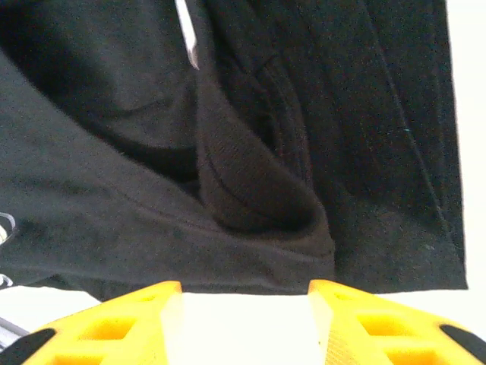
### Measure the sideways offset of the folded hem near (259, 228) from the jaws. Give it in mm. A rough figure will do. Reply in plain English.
The left/right gap between the gripper fingers and the folded hem near (259, 228) measures 7mm right.

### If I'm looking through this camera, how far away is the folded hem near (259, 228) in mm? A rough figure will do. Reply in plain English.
The folded hem near (259, 228) appears at a camera distance of 127mm.

